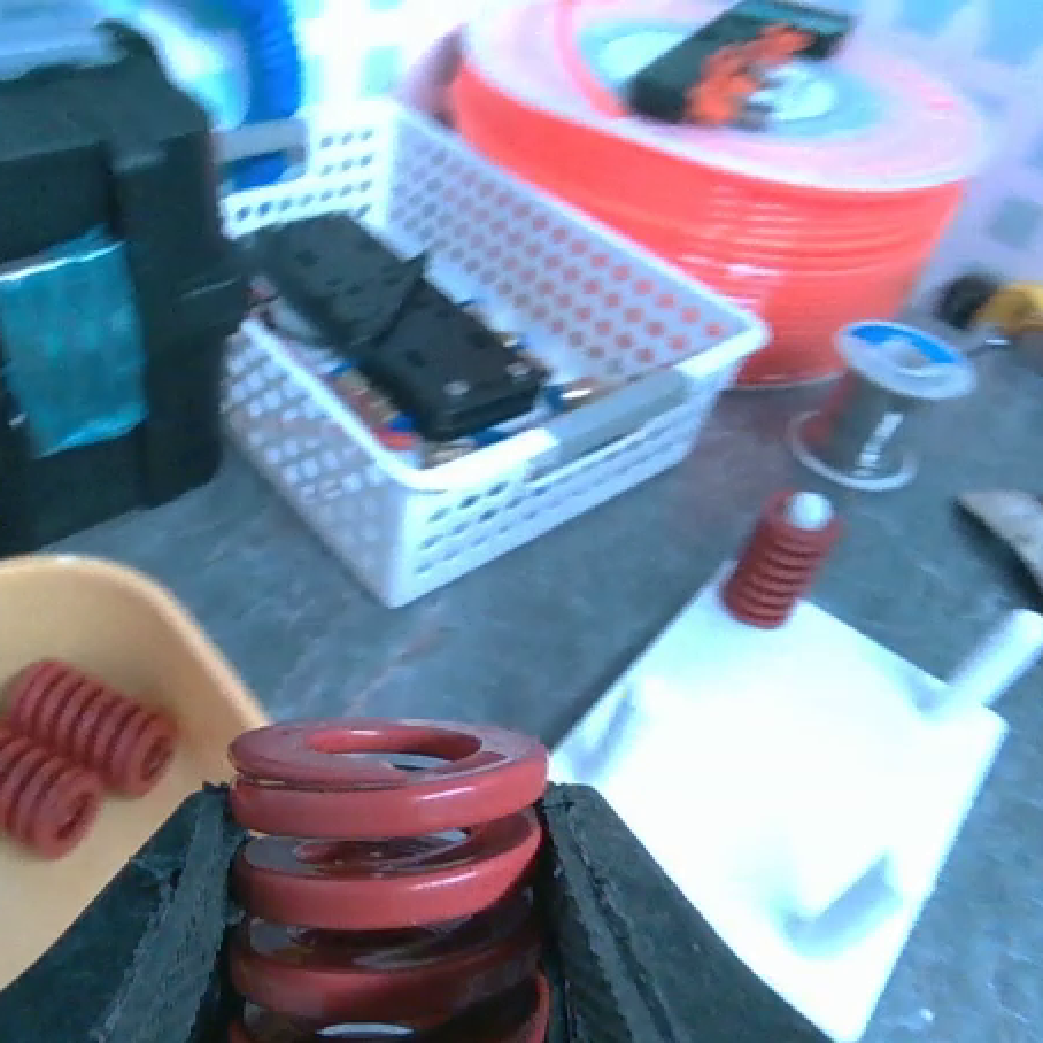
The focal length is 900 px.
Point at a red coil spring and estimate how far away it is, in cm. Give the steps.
Location: (384, 947)
Opposite edges: (244, 912), (534, 912)
Span in pixels = 534 - 244 = 290 px
True span ≈ 2.6 cm
Distance = focal length × true span / span in pixels = 900 × 2.6 / 290 = 8.1 cm
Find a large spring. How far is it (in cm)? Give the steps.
Location: (58, 706)
Opposite edges: (13, 687), (166, 766)
Span in pixels = √((166 - 13)² + (766 - 687)²) = 172 px
True span ≈ 5.9 cm
Distance = focal length × true span / span in pixels = 900 × 5.9 / 172 = 30.9 cm
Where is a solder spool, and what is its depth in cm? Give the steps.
Location: (851, 442)
Opposite edges: (842, 483), (922, 331)
Span in pixels = √((922 - 842)² + (483 - 331)²) = 172 px
True span ≈ 9.1 cm
Distance = focal length × true span / span in pixels = 900 × 9.1 / 172 = 47.6 cm
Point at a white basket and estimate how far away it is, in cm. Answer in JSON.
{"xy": [605, 311], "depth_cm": 48.2}
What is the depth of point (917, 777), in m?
0.333
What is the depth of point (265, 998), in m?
0.074
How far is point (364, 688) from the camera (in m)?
0.355
